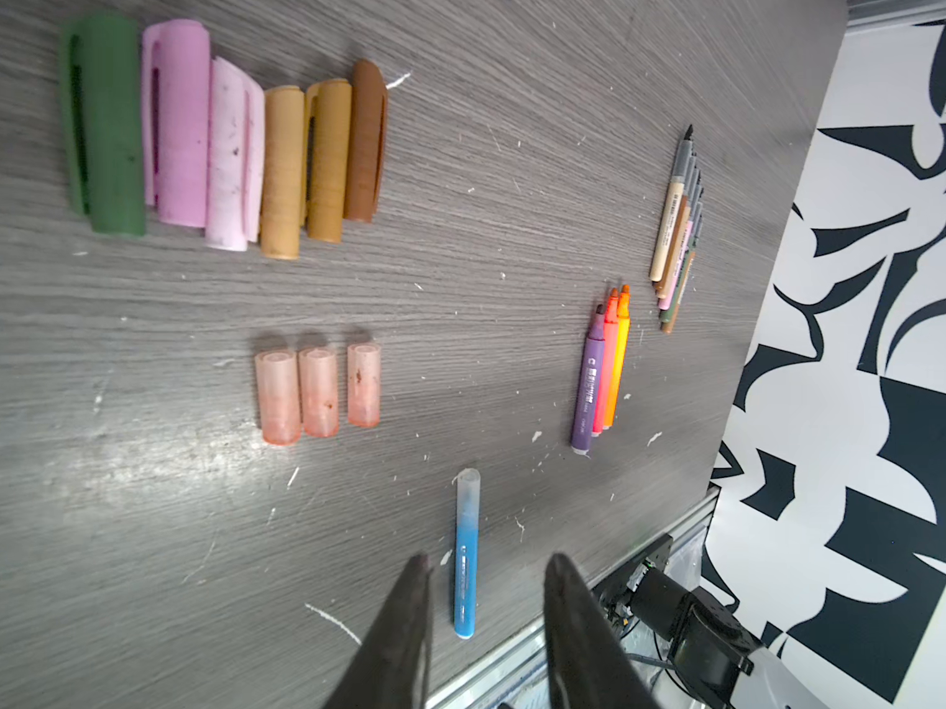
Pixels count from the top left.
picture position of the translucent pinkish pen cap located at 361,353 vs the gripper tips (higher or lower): higher
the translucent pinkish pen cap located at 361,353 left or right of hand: left
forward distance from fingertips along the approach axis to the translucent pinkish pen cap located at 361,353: 11.0 cm
